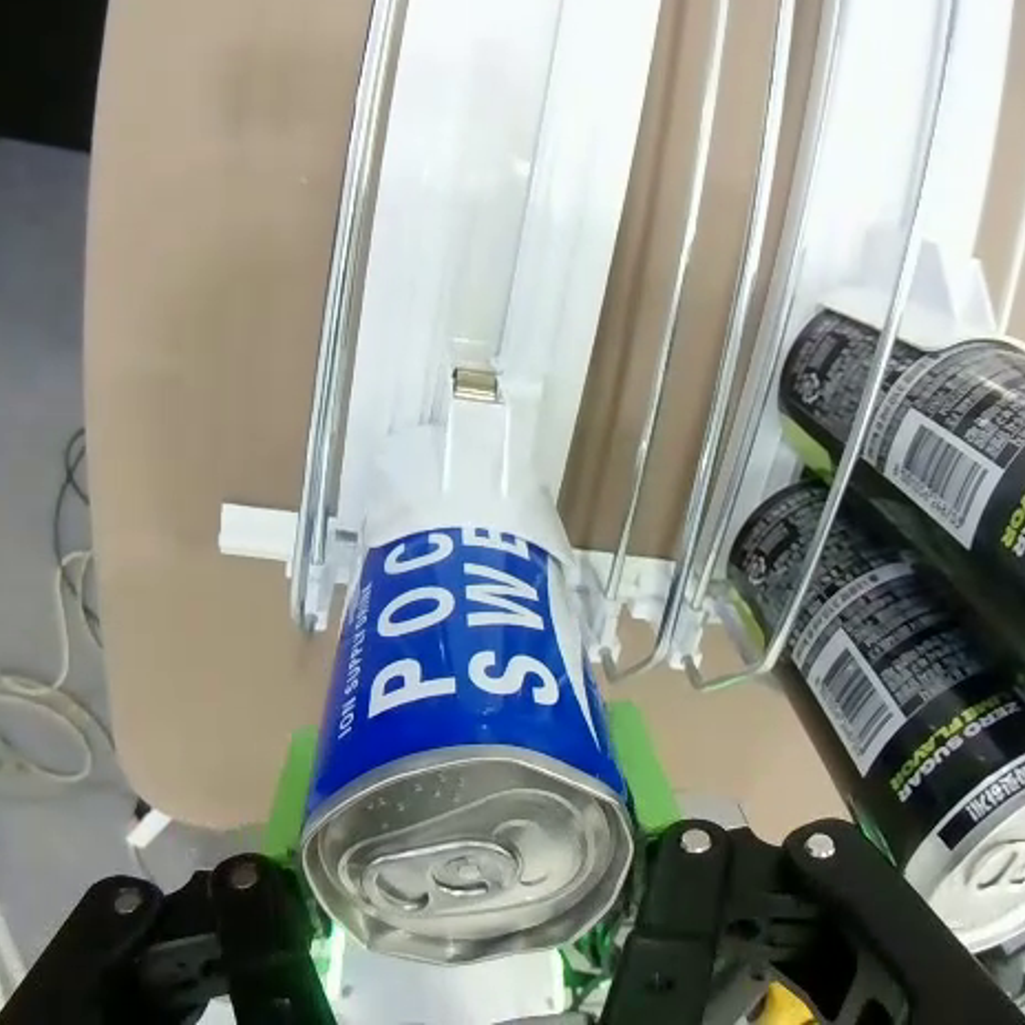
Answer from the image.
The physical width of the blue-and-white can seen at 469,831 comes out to 1.7 inches.
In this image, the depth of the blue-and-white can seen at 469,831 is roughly 4.3 inches.
